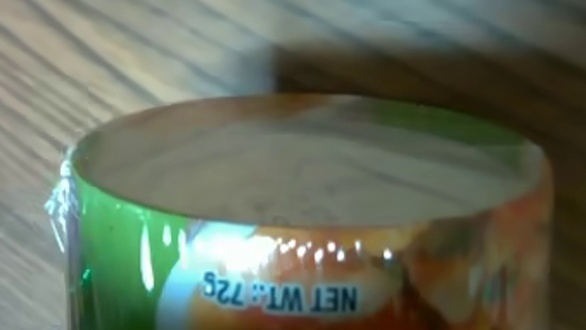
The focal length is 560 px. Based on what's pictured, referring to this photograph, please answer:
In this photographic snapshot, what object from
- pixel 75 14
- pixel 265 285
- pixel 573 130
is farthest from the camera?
pixel 75 14

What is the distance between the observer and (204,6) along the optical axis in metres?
0.122

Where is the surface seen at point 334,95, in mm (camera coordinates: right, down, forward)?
(9, -15, 119)

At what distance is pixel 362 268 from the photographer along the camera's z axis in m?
0.061

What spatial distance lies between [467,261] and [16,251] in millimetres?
161

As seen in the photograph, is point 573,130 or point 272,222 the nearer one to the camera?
point 272,222

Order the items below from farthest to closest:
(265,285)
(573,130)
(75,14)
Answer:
(75,14)
(573,130)
(265,285)

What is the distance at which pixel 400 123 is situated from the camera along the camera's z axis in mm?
103

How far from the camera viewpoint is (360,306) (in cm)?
6.2

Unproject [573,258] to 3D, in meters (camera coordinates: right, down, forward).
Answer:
(0.058, 0.019, 0.115)

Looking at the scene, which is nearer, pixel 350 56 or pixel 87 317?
pixel 87 317

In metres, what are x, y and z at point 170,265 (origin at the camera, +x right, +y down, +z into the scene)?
(-0.014, 0.011, 0.065)

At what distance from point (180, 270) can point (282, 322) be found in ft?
0.043

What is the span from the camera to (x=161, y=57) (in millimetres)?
131

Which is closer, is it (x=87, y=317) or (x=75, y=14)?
(x=87, y=317)

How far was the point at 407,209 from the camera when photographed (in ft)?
0.217

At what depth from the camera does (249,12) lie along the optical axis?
0.119m

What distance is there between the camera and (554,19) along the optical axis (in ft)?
0.322

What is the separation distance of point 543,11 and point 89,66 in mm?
104

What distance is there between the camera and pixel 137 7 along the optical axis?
0.421 feet

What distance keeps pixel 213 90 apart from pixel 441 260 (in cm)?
8.0
